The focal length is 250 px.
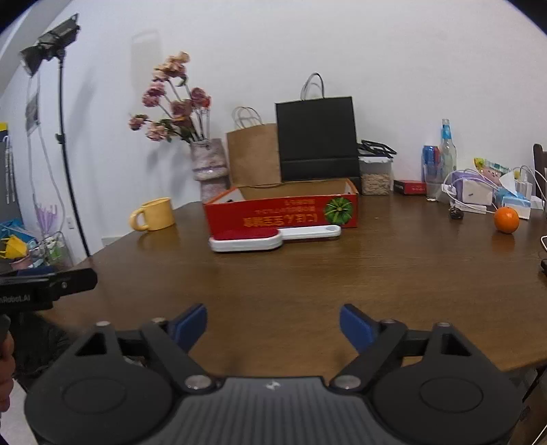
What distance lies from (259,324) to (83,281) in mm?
182

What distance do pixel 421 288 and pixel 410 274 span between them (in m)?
0.036

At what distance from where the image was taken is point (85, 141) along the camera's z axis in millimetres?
1096

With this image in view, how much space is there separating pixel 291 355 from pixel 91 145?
5.065ft

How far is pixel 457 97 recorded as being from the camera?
0.616 metres

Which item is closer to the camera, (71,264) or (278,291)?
(278,291)

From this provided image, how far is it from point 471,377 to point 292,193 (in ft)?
2.311

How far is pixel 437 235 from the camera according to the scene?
1.371 ft

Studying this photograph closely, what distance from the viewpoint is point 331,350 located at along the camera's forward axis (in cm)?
21.7

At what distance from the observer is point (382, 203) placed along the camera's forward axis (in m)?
0.660

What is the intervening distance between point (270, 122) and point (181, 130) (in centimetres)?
33.2

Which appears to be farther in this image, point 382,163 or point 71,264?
point 71,264

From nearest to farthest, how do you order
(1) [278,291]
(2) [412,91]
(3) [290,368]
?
(3) [290,368]
(1) [278,291]
(2) [412,91]

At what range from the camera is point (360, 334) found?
0.109m

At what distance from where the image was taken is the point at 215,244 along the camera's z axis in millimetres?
454

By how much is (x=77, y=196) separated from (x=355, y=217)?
166.1 centimetres

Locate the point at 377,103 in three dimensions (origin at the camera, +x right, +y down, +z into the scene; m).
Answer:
(0.358, -0.496, 0.729)

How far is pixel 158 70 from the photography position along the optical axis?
0.649 m

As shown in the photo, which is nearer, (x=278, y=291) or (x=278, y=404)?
(x=278, y=404)

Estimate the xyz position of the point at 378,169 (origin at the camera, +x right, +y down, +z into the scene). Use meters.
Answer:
(0.333, -0.248, 0.736)

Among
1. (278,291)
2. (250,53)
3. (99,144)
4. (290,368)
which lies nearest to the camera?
(290,368)

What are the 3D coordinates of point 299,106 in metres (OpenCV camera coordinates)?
(0.079, -0.445, 0.716)

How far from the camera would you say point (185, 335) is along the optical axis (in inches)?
4.17
